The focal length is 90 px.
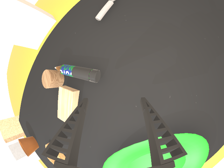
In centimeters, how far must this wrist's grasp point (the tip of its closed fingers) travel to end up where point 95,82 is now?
4.0

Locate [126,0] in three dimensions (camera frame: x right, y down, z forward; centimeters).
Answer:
(2.8, -15.9, 11.8)

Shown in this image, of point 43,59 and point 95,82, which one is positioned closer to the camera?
point 95,82

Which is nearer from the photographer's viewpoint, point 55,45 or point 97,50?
point 97,50

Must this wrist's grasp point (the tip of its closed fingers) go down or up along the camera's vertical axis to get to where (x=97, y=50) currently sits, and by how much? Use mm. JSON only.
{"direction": "up", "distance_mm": 73}

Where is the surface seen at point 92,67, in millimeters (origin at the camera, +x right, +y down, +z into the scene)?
(-30, -27, 140)

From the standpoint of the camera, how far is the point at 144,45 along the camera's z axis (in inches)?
4.58

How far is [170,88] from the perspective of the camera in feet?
0.355

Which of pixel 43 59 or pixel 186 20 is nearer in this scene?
pixel 186 20

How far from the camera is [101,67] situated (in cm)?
13.6

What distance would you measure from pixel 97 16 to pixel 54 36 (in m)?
0.126

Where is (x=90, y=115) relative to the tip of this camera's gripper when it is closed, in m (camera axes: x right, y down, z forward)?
(-0.040, 0.035, 0.043)

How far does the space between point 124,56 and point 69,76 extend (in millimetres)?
106

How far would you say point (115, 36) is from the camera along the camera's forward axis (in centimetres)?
12.8

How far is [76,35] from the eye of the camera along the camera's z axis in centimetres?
14.9

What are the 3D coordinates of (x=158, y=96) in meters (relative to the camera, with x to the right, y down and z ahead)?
(0.065, 0.018, 0.114)

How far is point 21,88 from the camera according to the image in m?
1.525

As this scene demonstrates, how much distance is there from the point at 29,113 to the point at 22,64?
2.438m

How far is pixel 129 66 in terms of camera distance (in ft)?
0.408

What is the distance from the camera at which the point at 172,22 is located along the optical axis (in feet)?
0.326

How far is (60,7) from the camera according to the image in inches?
40.63

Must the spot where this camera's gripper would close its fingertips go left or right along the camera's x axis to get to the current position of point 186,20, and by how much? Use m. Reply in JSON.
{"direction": "right", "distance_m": 0.127}

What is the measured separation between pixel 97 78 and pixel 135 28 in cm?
9.7

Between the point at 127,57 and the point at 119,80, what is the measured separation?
0.115 feet

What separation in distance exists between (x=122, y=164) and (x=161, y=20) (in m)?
0.263
